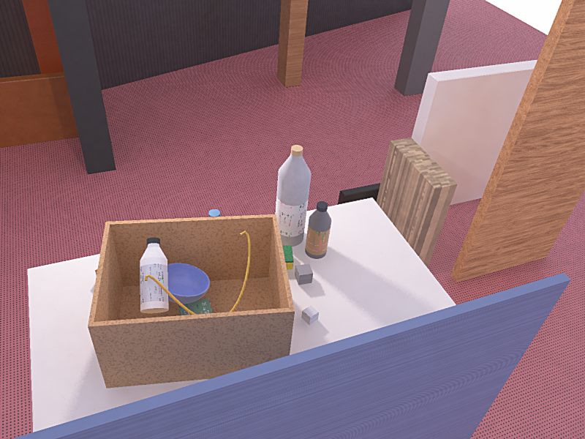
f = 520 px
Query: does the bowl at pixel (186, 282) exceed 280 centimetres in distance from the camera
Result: No.
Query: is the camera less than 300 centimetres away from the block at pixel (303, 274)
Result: Yes.
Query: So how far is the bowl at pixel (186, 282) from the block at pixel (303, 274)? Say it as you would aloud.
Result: Thirty-one centimetres.
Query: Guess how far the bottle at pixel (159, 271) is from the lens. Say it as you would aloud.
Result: One hundred fifteen centimetres.
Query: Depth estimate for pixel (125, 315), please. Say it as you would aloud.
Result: One hundred twenty-eight centimetres.
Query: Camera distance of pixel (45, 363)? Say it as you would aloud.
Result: One hundred seventeen centimetres.
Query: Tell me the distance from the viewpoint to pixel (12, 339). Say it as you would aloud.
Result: Two hundred twenty-nine centimetres.
